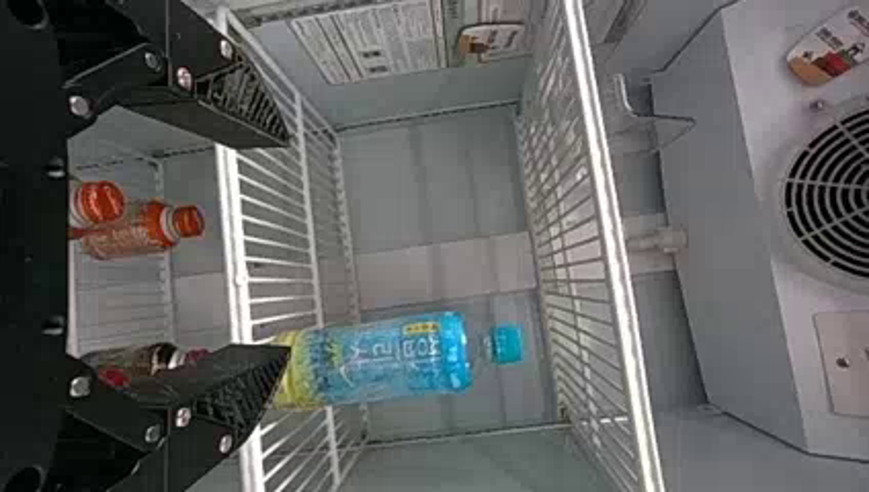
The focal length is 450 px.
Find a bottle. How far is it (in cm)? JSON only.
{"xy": [400, 357], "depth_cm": 34.5}
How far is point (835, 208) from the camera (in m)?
0.406
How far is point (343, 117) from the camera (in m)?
0.636
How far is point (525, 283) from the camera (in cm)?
64.8
